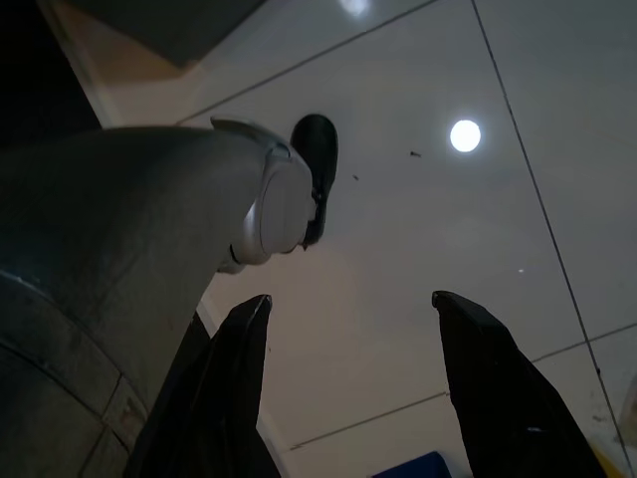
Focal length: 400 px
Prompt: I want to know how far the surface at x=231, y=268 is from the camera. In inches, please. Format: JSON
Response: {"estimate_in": 10.0}

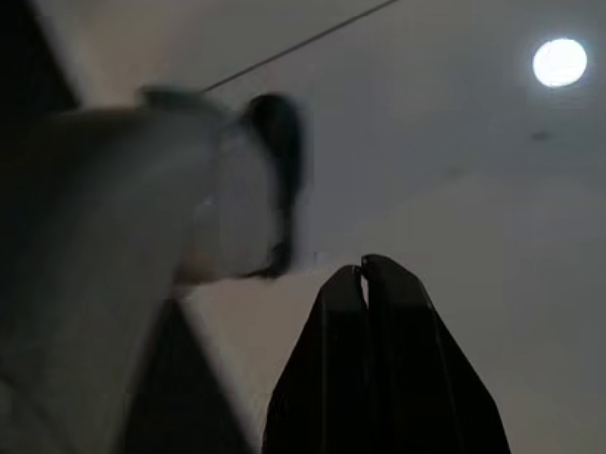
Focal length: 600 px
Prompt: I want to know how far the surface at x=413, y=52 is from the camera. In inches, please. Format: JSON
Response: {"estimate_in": 22.6}

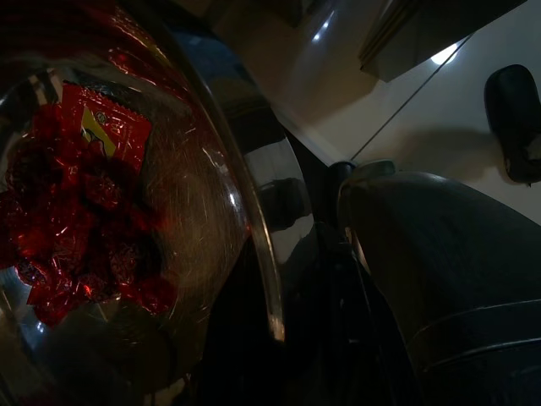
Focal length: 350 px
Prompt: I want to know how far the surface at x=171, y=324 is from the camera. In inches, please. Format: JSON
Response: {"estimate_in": 6.6}

